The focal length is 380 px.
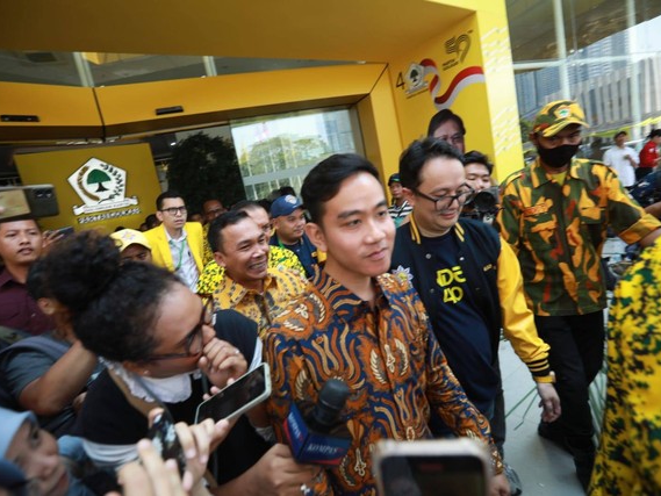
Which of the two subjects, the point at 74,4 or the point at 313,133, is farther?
the point at 313,133

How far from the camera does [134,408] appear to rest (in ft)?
3.62

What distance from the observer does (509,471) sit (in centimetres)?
214

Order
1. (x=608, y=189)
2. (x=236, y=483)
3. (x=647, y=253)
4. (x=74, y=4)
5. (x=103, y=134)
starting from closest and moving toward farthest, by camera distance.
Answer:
(x=647, y=253) → (x=236, y=483) → (x=608, y=189) → (x=74, y=4) → (x=103, y=134)

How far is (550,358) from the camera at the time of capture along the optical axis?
2.09 metres

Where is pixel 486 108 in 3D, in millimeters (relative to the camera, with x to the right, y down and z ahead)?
(2350, -2103, 5784)

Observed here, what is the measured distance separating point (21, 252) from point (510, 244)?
114 inches

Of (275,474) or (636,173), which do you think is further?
(636,173)

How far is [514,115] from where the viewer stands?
235 inches

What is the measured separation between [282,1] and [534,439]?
485cm

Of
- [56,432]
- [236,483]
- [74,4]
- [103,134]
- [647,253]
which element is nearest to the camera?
[647,253]

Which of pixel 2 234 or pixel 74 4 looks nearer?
pixel 2 234

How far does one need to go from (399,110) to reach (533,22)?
364cm

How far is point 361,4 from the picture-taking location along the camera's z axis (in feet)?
15.7

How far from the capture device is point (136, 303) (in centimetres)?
105

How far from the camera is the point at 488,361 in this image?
5.54 feet

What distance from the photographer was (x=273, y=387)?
1079 millimetres

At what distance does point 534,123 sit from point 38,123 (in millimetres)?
5825

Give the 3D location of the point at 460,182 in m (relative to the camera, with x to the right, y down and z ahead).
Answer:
(0.58, -0.29, 1.70)

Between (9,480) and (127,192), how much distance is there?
20.8 feet

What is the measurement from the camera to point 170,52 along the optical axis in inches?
195

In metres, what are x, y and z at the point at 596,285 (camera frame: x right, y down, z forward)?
(1.42, 0.20, 2.05)

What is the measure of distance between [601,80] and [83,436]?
11.1 metres
